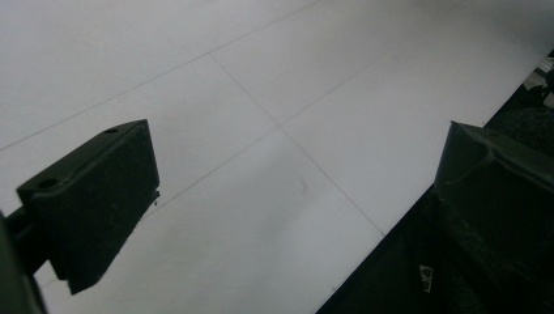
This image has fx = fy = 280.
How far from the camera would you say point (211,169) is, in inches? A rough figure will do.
8 inches.
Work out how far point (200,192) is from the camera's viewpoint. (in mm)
183 millimetres.
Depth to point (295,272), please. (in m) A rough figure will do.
0.17 metres.
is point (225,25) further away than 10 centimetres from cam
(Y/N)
Y.
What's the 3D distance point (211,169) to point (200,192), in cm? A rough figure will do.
2 centimetres.
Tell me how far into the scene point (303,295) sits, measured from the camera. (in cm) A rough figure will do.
16 centimetres.
